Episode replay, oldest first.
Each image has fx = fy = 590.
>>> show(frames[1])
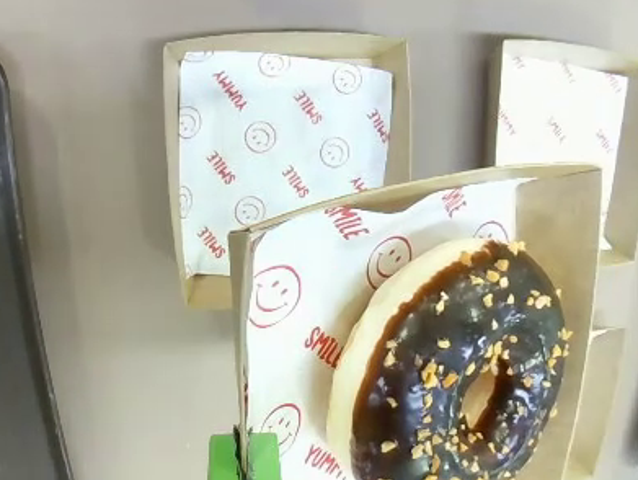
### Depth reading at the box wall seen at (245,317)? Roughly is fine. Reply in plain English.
The distance from the camera to the box wall seen at (245,317) is 6 inches.

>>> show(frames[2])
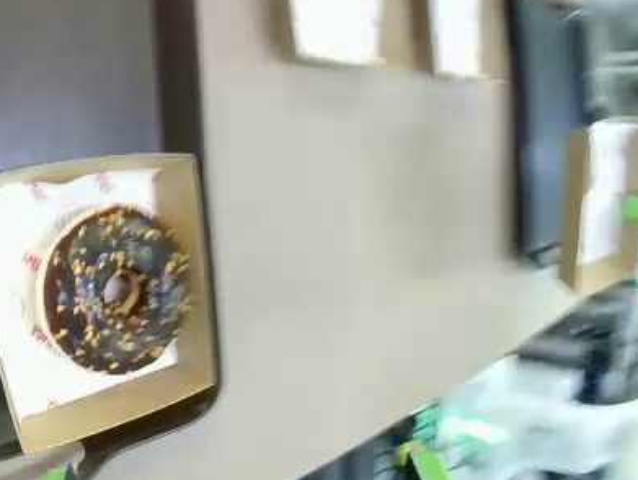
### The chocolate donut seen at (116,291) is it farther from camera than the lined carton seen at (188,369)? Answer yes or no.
no

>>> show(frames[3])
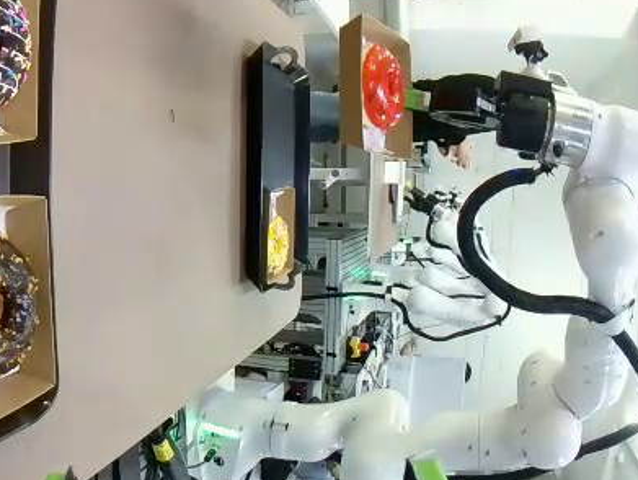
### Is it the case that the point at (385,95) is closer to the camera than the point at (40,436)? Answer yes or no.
no

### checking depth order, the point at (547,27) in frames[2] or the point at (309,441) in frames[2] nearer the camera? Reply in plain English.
Of the point at (547,27) in frames[2] and the point at (309,441) in frames[2], the shallower in depth is the point at (309,441) in frames[2].

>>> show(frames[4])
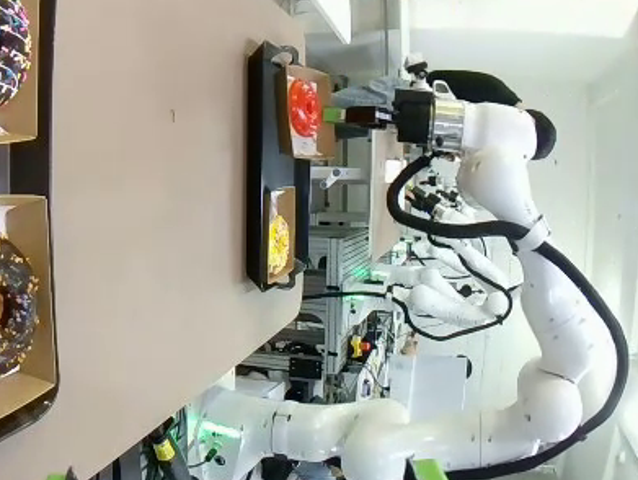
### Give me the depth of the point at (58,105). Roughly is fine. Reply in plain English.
From the viewpoint of this photo, the point at (58,105) is 17 inches away.

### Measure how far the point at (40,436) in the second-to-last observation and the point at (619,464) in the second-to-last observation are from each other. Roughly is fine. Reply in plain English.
Between the point at (40,436) in the second-to-last observation and the point at (619,464) in the second-to-last observation, the distance is 148 inches.

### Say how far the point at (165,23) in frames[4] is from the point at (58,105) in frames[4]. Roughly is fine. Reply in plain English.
The point at (165,23) in frames[4] and the point at (58,105) in frames[4] are 9 inches apart.

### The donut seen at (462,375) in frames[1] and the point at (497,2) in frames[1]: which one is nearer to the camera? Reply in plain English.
Out of the donut seen at (462,375) in frames[1] and the point at (497,2) in frames[1], closest to the camera is the donut seen at (462,375) in frames[1].

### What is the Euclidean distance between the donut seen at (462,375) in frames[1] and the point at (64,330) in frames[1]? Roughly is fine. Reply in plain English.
Going straight from the donut seen at (462,375) in frames[1] to the point at (64,330) in frames[1] covers 10 inches.

